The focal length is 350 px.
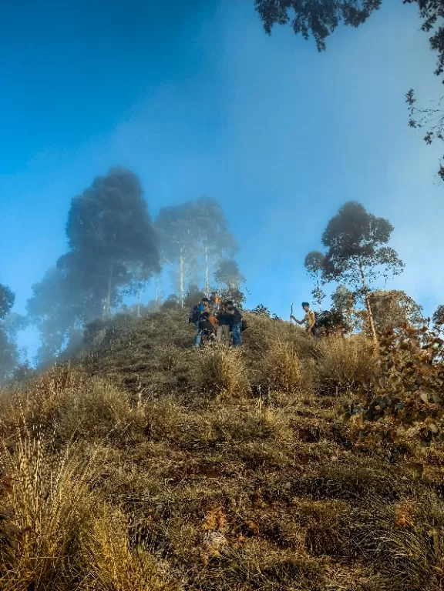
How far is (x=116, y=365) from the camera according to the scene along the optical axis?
9.87 m

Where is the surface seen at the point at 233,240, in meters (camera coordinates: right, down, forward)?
(1.91, -9.42, 59.25)

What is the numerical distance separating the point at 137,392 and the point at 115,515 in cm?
453

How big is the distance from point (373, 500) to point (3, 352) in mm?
50840

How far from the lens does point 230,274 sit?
1948 inches

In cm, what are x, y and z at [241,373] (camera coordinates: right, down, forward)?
(40, 159, 704)

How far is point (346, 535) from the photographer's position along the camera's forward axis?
8.38 feet

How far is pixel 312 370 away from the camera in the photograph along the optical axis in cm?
716

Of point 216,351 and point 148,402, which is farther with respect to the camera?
point 216,351

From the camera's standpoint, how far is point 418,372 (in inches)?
90.9

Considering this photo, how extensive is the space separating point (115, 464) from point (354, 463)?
2.56 meters

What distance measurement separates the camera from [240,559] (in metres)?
2.31

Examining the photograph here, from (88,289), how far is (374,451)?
149 feet

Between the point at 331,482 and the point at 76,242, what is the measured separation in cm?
4882

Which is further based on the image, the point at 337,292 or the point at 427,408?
the point at 337,292

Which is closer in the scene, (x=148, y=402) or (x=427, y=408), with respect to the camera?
(x=427, y=408)

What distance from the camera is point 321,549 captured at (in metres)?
2.44

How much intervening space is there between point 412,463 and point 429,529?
1.30ft

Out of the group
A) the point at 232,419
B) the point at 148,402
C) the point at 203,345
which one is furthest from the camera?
the point at 203,345

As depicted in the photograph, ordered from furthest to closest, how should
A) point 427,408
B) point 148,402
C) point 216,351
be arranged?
point 216,351 > point 148,402 > point 427,408

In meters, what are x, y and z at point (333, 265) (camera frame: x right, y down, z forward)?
(7.54, -2.06, 23.48)

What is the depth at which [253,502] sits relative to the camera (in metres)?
3.03

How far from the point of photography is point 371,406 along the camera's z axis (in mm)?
2330
